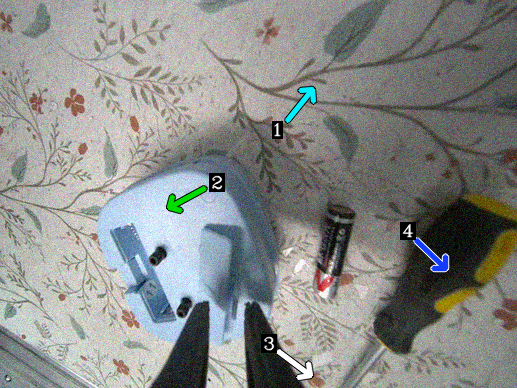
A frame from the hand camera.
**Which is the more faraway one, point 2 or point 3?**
Point 3.

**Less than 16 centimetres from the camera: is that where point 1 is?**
Yes.

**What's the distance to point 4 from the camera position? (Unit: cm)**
10.6 centimetres.

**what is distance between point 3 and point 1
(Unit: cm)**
17.6 centimetres.

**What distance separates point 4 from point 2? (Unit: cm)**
12.4 centimetres.

